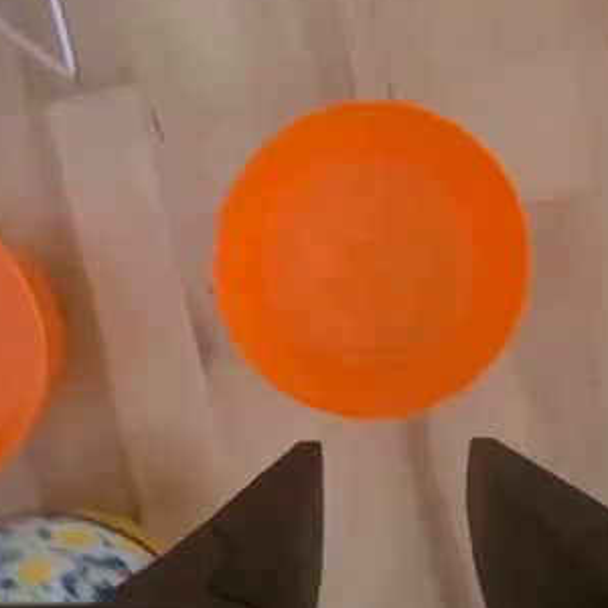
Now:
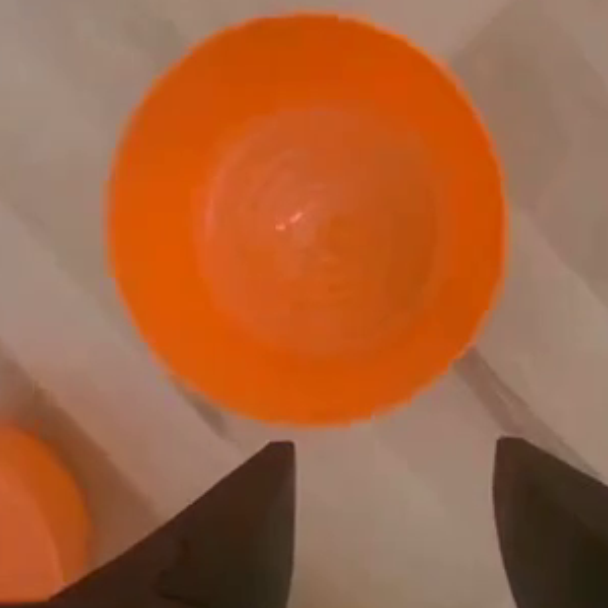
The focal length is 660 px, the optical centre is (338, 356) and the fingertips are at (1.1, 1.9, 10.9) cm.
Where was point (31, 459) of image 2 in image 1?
[49, 300]
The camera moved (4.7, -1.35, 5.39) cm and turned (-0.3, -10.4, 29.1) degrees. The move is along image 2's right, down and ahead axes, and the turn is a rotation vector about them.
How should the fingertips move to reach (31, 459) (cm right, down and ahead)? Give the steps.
Match in image 1: (49, 300)
Lens distortion: small
Corrected for the turn = (49, 300) rotated by (0.3, 10.4, -29.1) degrees = (186, 410)
Disparity in x = 186 - 31 = 155 px
Pixels from centre = 186 - 338 = -152 px
Depth = (focal length * move right - pixels from centre * move ahead) / disparity = (660 * 4.7 - (-152) * 5.39) / 155 = (3102 - (-819.28)) / 155 = 3921.28 / 155 = 25.3 cm
Right of the camera = (x - centre x) * depth / focal length = (31 - 338) * 25.3 / 660 = -11.8 cm
Down from the camera = (y - centre y) * depth / focal length = (459 - 356) * 25.3 / 660 = 3.9 cm
From the fingertips = (right, down, depth) - fingertips = (-11.8, 3.9, 25.3) - (1.1, 1.9, 10.9) = (-12.9, 2.0, 14.4) cm
Would closing now pinch that exact spot? no
